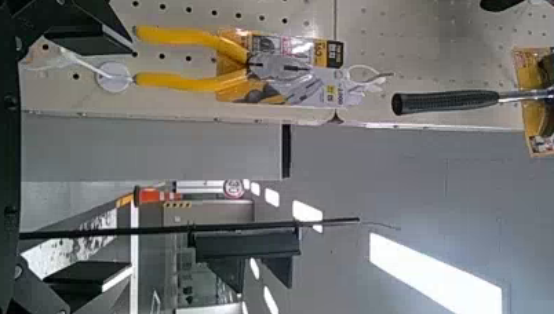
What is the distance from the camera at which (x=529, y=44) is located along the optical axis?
0.47m

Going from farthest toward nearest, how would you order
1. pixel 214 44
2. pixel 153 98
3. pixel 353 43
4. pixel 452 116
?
1. pixel 452 116
2. pixel 353 43
3. pixel 153 98
4. pixel 214 44

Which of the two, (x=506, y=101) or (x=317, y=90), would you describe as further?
(x=506, y=101)

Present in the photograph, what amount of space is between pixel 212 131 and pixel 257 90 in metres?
0.11

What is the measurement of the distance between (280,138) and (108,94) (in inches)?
8.17

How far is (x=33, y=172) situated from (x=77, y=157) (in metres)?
0.05

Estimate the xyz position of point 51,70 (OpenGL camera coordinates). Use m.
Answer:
(-0.239, 0.092, -0.313)

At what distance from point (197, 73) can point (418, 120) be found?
11.95 inches

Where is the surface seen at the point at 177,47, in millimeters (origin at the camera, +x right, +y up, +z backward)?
(-116, 127, -344)

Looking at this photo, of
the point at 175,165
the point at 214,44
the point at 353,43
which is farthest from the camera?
the point at 353,43

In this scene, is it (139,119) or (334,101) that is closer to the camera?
(334,101)

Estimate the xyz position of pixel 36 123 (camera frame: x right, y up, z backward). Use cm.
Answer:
(-26.8, 3.8, -32.8)

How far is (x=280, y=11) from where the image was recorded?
37.5 centimetres

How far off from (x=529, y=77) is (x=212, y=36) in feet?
1.31

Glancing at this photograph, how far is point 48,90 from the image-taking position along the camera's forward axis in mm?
311

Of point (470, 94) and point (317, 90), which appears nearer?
point (317, 90)

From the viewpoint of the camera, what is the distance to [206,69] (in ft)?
1.15

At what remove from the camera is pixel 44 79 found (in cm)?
31.1

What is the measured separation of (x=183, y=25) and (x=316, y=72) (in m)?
0.17

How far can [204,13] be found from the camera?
0.35 m

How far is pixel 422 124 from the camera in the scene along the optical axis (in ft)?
1.40

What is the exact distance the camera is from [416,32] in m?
0.42

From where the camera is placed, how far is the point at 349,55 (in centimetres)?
39.7
